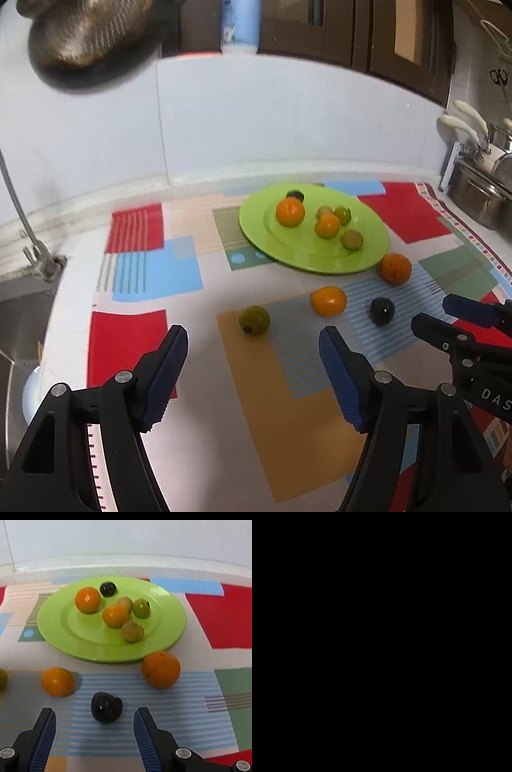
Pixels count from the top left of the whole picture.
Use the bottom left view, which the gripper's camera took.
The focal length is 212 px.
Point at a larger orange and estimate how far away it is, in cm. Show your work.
Position in the image: (160, 669)
Edges: (144, 658), (177, 680)
Apparent size = √((177 - 144)² + (680 - 658)²) = 40 px
Actual size ≈ 4.1 cm
Depth = focal length × actual size / apparent size = 212 × 4.1 / 40 = 21.7 cm
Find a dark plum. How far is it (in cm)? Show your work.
Position in the image: (106, 706)
Edges: (90, 703), (121, 714)
Apparent size = √((121 - 90)² + (714 - 703)²) = 33 px
Actual size ≈ 3.0 cm
Depth = focal length × actual size / apparent size = 212 × 3.0 / 33 = 19.3 cm
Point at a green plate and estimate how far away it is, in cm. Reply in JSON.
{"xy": [164, 629], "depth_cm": 27.5}
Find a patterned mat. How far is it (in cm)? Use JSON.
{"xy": [245, 625], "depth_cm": 29.4}
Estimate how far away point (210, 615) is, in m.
0.317
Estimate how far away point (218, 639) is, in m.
0.274
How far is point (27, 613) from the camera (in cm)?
35.1
